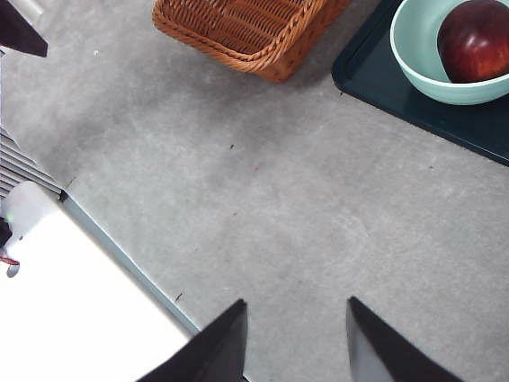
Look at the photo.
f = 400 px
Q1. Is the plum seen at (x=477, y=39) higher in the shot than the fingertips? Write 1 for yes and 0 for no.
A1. 1.

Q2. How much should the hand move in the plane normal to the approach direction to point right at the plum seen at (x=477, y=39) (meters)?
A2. Right 0.134 m; up 0.084 m.

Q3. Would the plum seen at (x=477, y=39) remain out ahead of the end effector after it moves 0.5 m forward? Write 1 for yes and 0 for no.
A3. 0

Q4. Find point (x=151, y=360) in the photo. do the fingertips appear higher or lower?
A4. Higher.

